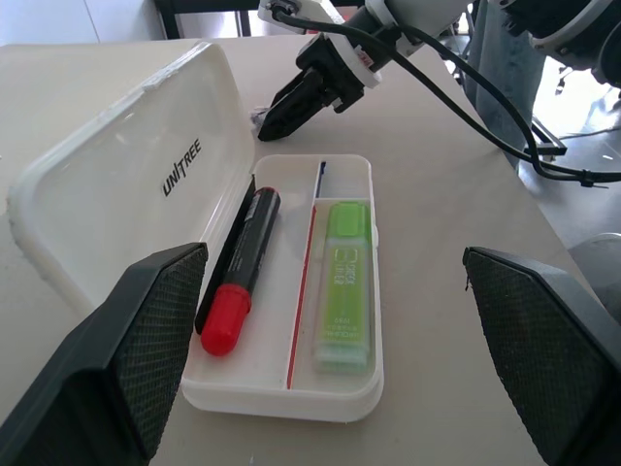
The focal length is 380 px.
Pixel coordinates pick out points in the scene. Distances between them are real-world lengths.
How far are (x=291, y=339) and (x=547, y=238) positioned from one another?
0.592 ft

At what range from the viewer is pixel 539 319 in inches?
2.75

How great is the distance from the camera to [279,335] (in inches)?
7.32

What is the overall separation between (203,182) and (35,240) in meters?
0.116

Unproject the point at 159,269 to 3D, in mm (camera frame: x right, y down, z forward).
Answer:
(-29, 7, 74)

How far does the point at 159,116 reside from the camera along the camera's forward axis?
0.165 metres

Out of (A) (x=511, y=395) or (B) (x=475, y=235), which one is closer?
(A) (x=511, y=395)

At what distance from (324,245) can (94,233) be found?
0.409 feet

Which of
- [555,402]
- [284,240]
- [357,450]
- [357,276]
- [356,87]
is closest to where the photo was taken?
[555,402]

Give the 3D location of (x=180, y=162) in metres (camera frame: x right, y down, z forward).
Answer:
(-0.062, -0.035, 0.184)

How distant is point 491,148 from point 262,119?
208mm

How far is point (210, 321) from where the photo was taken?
169mm

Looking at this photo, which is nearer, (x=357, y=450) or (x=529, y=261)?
(x=529, y=261)

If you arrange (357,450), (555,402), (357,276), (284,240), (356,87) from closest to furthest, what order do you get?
(555,402), (357,450), (357,276), (284,240), (356,87)

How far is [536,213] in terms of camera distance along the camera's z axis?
0.863ft

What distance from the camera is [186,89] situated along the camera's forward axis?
0.189 m

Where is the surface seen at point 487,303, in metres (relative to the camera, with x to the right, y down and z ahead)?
(0.041, 0.016, 0.089)

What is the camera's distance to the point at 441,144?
34.1 cm

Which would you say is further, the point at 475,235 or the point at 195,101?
the point at 475,235

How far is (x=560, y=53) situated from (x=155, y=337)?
329 mm

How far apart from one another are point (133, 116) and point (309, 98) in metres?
0.204

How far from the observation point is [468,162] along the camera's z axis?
317 millimetres

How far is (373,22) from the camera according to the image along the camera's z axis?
28.2 cm
